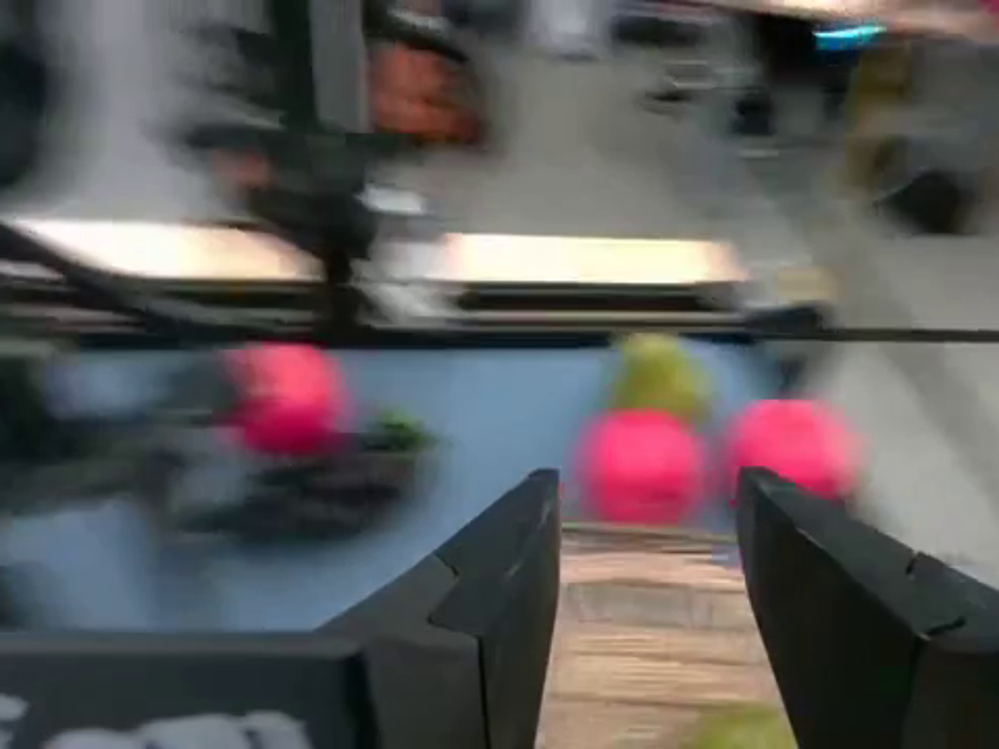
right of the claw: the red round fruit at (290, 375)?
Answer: No
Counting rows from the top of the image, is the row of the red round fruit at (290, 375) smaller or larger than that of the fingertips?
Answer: Smaller
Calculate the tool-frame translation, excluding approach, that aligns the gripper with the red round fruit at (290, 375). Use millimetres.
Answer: 193 mm to the left, 91 mm down
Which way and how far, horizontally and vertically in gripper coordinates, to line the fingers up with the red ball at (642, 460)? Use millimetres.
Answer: 27 mm to the right, 133 mm down
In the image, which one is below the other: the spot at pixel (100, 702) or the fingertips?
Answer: The spot at pixel (100, 702)
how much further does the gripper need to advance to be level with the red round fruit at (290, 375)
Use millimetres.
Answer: 301 mm
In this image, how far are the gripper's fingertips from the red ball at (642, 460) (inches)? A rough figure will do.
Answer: 12 in
